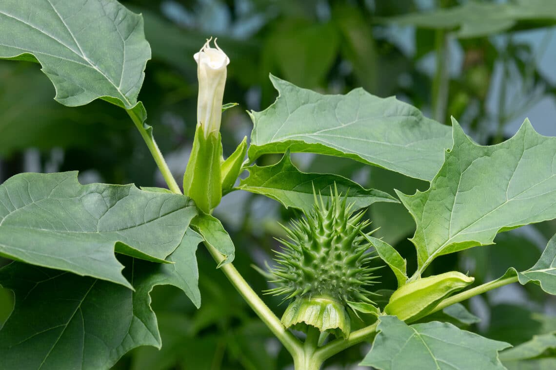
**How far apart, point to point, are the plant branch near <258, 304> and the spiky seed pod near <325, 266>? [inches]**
about 1.1 in

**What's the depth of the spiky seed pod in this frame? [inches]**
about 13.5 in

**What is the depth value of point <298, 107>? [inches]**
about 16.1 in

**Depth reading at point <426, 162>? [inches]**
about 15.0 in

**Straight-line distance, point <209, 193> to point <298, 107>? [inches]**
about 2.9 in

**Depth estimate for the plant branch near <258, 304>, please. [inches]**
about 13.6 in

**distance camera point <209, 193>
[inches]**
about 14.0 in

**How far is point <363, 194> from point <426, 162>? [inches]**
about 1.2 in

